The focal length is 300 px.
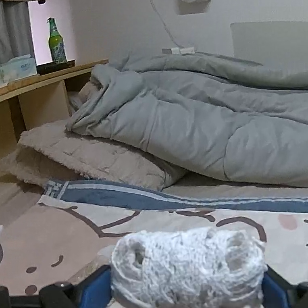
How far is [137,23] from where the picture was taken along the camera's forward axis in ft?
4.127

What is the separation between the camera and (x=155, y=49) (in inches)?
50.09

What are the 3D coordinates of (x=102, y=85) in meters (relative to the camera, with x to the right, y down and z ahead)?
(-0.134, -0.178, 0.762)

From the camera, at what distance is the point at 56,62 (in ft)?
3.953

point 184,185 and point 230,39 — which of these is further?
point 230,39

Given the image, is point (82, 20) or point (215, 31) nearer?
point (215, 31)

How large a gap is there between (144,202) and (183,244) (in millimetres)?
549

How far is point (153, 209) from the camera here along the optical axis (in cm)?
64.1

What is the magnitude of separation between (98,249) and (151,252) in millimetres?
464

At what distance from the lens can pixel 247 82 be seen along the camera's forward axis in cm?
92.7

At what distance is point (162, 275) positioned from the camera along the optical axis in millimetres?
111

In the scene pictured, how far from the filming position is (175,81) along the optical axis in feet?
2.954

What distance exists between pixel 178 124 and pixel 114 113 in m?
0.158

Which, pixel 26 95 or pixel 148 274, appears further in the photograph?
pixel 26 95

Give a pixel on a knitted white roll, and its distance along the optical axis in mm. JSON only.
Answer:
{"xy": [187, 273], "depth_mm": 109}

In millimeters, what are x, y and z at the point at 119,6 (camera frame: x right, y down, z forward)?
(-170, -676, 1253)

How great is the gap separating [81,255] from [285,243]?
37.1cm

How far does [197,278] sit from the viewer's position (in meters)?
0.107
